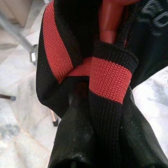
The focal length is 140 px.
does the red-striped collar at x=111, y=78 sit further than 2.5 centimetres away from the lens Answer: Yes
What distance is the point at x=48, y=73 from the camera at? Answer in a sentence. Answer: In camera coordinates, the point at x=48, y=73 has a depth of 9.4 centimetres.
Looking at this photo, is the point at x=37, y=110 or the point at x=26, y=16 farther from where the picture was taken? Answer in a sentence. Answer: Depth comparison of the point at x=37, y=110 and the point at x=26, y=16: the farther is the point at x=26, y=16.
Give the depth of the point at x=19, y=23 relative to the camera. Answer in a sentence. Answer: The z-distance from the camera to the point at x=19, y=23 is 107.4 centimetres.
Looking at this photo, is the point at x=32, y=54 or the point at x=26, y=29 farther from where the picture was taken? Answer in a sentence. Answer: Between the point at x=32, y=54 and the point at x=26, y=29, the more distant from the lens is the point at x=26, y=29.
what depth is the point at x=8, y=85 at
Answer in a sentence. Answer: The point at x=8, y=85 sits 85.8 centimetres from the camera.
